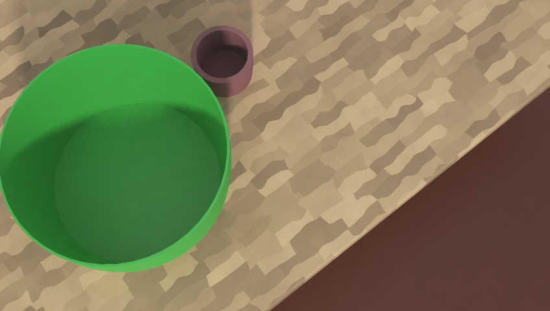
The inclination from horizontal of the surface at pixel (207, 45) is 87°.
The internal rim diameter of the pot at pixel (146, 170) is 0.153 m.
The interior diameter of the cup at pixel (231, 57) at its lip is 0.041 m.
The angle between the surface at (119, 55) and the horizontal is 89°.
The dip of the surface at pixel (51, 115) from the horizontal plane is 82°.
